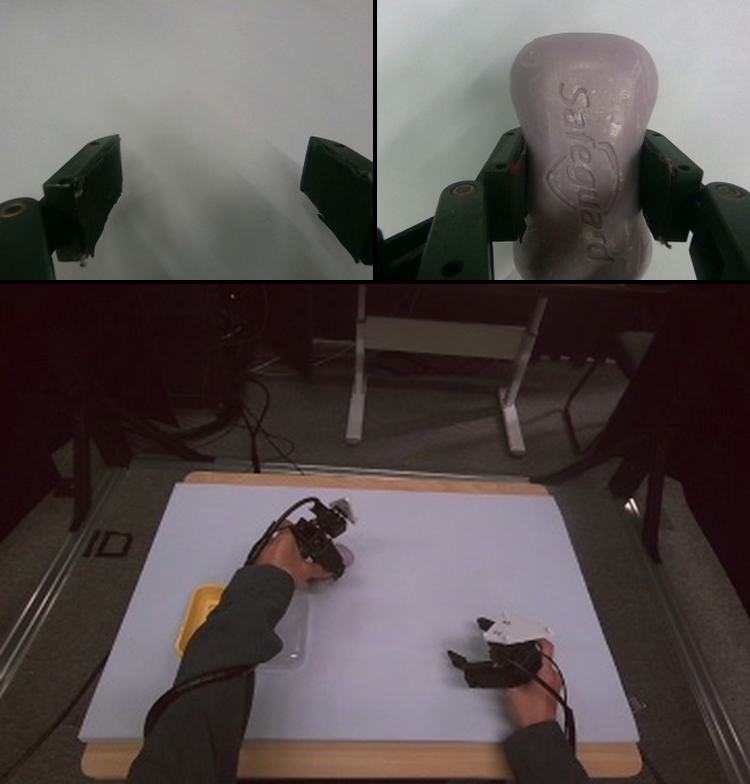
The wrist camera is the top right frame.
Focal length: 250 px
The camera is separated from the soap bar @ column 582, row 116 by 6.9 cm.
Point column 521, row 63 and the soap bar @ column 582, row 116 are 2.3 cm apart.
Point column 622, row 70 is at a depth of 6.9 cm.
